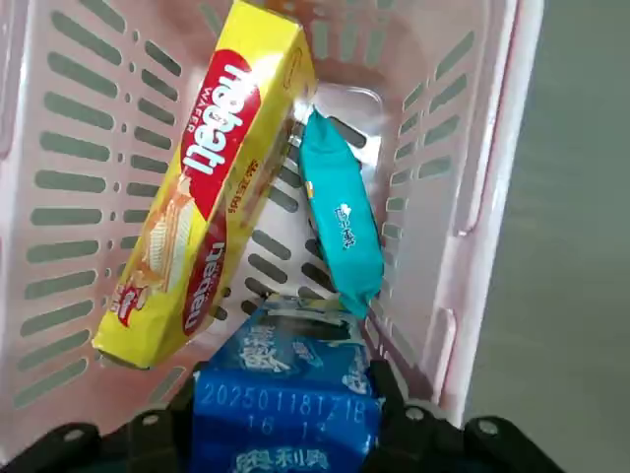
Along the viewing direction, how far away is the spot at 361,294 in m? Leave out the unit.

0.248

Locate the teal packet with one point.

340,232

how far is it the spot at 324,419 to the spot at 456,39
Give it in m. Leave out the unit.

0.162

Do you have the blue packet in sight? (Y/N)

Y.

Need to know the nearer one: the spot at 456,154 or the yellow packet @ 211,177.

spot at 456,154

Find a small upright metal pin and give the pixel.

Not in frame.

